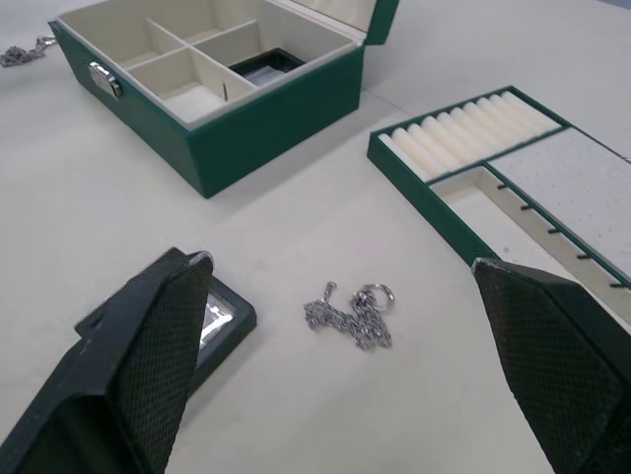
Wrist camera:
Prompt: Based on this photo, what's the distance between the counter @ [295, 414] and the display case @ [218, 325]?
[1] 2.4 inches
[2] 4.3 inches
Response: 1

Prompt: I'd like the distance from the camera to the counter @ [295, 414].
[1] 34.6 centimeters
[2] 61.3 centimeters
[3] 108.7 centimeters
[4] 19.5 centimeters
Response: 4

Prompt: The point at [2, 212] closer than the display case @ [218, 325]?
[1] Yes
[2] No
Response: 2

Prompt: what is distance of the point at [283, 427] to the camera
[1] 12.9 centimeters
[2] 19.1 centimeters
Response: 2

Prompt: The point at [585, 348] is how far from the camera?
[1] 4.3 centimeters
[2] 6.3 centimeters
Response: 2

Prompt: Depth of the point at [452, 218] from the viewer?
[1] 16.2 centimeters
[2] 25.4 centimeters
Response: 2

